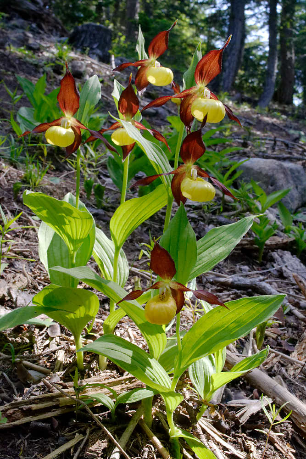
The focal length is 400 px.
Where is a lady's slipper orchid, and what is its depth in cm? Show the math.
Position in the image: (166, 290)
Edges: (151, 252), (177, 313)
Size in the image = sqrt((177 - 151)^2 + (313 - 252)^2) = 66 px
Physical size ≈ 5.3 cm
Distance from the camera = focal length * physical size / size in the image = 400 * 5.3 / 66 = 32.1 cm
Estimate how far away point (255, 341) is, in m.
0.511
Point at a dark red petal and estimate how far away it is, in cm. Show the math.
Position in the image: (69, 94)
Edges: (66, 62), (69, 115)
Size in the image = sqrt((69 - 66)^2 + (115 - 62)^2) = 53 px
Physical size ≈ 5.3 cm
Distance from the camera = focal length * physical size / size in the image = 400 * 5.3 / 53 = 40.0 cm
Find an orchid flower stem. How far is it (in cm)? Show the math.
Position in the image: (176, 165)
Edges: (163, 232), (181, 123)
Size in the image = sqrt((181 - 163)^2 + (232 - 123)^2) = 110 px
Physical size ≈ 10.5 cm
Distance from the camera = focal length * physical size / size in the image = 400 * 10.5 / 110 = 38.2 cm
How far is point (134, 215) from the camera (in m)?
0.407
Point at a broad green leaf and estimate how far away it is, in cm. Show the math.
Position in the image: (126, 306)
Edges: (58, 266), (165, 345)
Size in the image = sqrt((165 - 58)^2 + (345 - 266)^2) = 133 px
Physical size ≈ 11.7 cm
Distance from the camera = focal length * physical size / size in the image = 400 * 11.7 / 133 = 35.2 cm
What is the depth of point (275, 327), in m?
0.556
